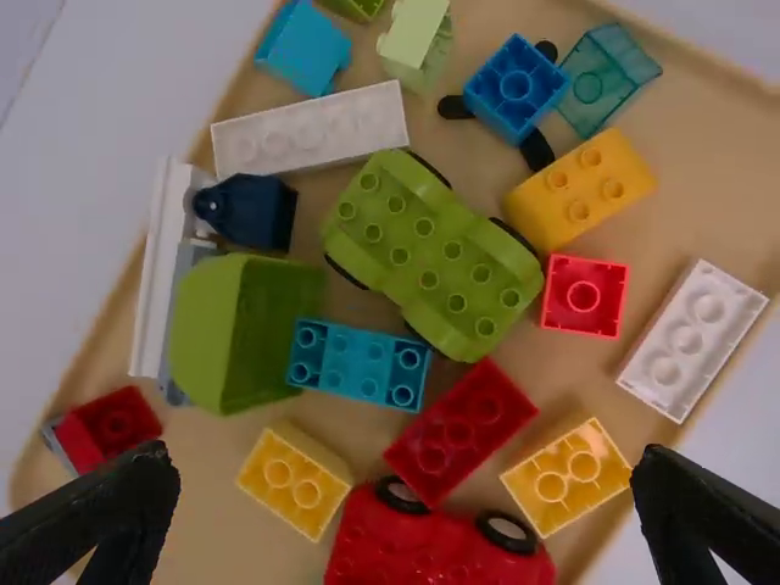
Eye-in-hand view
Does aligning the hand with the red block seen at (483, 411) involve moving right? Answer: Yes.
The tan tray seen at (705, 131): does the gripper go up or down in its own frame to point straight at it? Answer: Up.
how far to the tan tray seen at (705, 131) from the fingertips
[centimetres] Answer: 21.0 centimetres.
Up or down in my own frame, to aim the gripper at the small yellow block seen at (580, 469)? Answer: Down.
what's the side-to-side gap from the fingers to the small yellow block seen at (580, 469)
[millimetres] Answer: Right: 75 millimetres.
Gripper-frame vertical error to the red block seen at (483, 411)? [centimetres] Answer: Down: 6.2 centimetres.
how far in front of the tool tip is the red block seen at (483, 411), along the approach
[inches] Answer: 3.6 inches.
